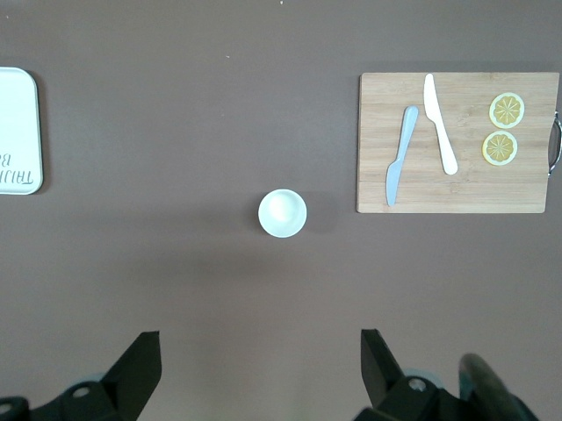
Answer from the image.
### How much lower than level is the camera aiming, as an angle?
83°

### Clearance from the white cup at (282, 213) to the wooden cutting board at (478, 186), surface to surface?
9.8cm

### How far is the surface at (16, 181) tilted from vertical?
88°

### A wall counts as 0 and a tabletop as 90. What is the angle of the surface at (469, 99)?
89°

